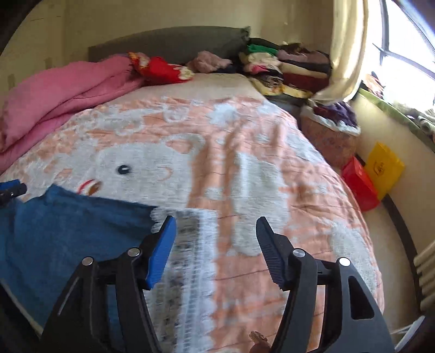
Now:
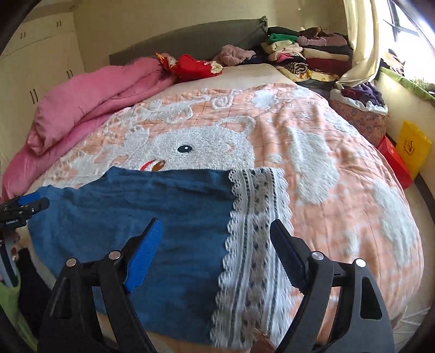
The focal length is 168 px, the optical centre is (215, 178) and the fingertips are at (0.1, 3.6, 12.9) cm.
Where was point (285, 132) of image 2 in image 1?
[233, 159]
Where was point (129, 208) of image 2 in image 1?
[60, 234]
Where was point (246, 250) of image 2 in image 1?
[161, 304]
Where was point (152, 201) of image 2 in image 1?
[80, 230]
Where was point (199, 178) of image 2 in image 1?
[124, 211]
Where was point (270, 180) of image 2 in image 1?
[194, 226]
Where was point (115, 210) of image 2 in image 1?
[49, 234]
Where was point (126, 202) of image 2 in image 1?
[58, 227]
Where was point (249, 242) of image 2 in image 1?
[165, 296]
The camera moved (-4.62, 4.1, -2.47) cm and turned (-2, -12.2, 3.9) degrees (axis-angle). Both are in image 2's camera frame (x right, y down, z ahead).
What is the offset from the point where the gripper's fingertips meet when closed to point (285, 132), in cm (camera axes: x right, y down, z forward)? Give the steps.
In image 1: (233, 159)
Lens distortion: too large to triangulate
Depth by eye ~ 28.6 cm
Right of the camera ~ 13.1 cm
Down from the camera ~ -8.8 cm
From the fingertips = (right, down, depth) - fingertips = (13.1, -8.8, 28.6) - (0.1, 3.6, 12.9) = (13.0, -12.4, 15.7) cm
Between the fingers? no
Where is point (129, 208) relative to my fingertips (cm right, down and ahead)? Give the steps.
In image 1: (60, 234)
Lens distortion: too large to triangulate
Depth by eye ~ 20.9 cm
Right of the camera ~ -12.1 cm
Down from the camera ~ 4.2 cm
From the fingertips = (right, down, depth) - fingertips = (-12.1, 4.2, 20.9) - (0.1, 3.6, 12.9) = (-12.2, 0.6, 8.0) cm
Between the fingers? no
